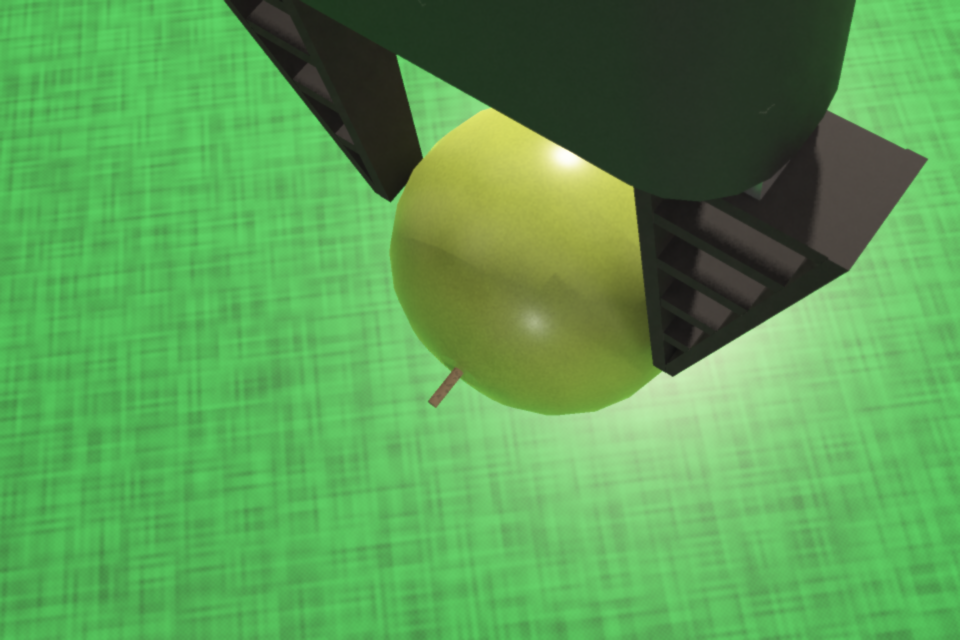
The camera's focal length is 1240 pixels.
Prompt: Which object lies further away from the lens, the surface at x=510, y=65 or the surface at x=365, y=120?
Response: Probably the surface at x=365, y=120.

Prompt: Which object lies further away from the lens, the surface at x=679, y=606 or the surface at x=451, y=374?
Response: Probably the surface at x=679, y=606.

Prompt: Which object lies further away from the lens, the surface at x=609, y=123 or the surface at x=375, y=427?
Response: Probably the surface at x=375, y=427.

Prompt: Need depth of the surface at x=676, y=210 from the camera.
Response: Around 20.1 centimeters.

